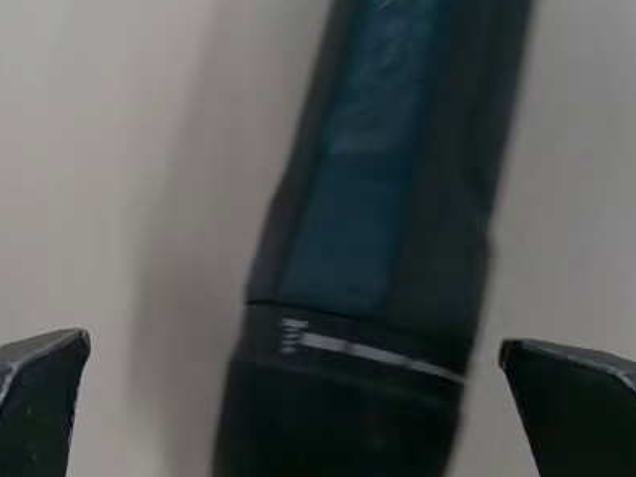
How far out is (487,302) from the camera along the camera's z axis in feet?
0.361

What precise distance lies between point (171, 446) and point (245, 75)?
0.077 m

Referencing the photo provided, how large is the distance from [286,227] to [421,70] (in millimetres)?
30

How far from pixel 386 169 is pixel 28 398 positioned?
0.187ft

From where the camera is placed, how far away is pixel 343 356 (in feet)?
0.288

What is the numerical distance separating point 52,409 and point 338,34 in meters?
0.071

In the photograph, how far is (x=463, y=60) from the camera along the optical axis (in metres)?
0.101

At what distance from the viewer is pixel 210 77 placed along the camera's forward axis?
0.450 ft

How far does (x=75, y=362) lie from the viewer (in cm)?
9.7

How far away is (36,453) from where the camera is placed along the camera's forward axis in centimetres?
7.5

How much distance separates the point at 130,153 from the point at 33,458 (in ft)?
0.243

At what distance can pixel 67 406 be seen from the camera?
0.301 feet

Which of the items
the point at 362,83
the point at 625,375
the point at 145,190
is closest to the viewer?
the point at 625,375

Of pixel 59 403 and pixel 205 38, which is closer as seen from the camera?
pixel 59 403

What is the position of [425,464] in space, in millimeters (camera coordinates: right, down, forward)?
(15, 32, 89)

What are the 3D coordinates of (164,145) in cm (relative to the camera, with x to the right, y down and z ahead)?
(-3.2, -1.9, 13.3)

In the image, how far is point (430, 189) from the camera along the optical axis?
0.096 m

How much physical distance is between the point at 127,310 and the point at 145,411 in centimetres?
2.0

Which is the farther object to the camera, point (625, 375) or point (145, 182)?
point (145, 182)

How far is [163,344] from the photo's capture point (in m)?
0.122

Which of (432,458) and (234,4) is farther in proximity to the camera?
(234,4)

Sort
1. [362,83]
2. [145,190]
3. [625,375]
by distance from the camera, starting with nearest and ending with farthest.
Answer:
1. [625,375]
2. [362,83]
3. [145,190]

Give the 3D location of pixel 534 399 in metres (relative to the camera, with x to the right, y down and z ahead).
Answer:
(0.033, 0.025, 0.099)
